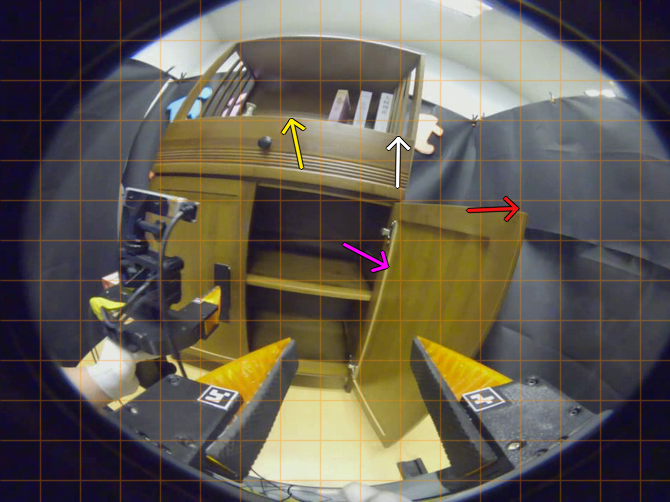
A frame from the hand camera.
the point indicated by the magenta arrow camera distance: 389 mm.
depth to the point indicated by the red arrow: 542 mm.
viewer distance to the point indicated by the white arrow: 348 mm.
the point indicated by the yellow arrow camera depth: 331 mm.
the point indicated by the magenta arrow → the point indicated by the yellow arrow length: 349 mm.
